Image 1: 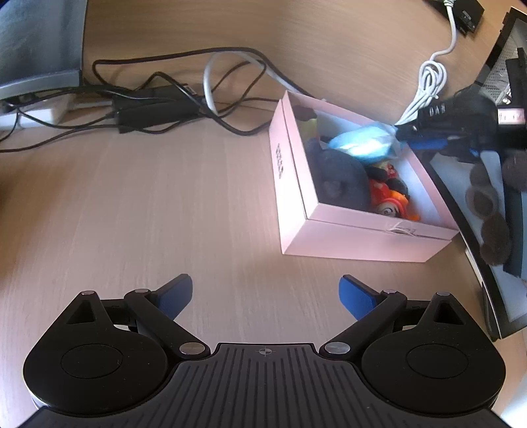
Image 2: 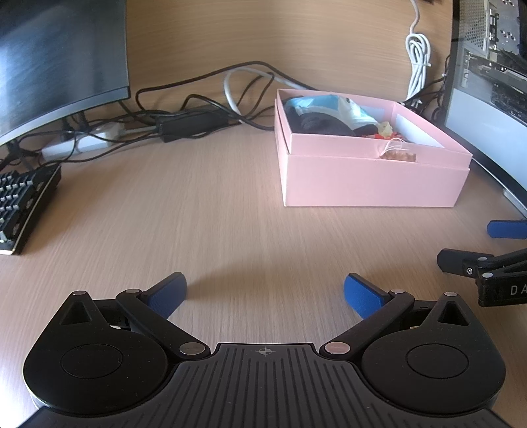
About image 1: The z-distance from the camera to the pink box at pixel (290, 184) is 23 cm.
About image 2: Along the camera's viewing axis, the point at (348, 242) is 20 cm out.
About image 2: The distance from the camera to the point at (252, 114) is 42 cm.
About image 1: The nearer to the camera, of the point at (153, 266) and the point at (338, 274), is the point at (153, 266).
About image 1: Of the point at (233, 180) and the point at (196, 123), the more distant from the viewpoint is the point at (196, 123).
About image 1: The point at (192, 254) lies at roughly 20 cm from the camera.
